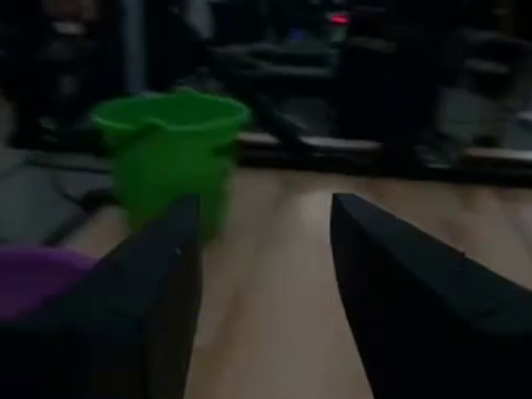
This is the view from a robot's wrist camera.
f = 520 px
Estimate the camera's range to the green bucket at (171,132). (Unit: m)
0.474 meters

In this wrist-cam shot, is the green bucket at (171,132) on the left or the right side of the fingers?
Left

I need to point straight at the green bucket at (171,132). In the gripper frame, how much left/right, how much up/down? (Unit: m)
0.058 meters to the left, 0.116 meters down

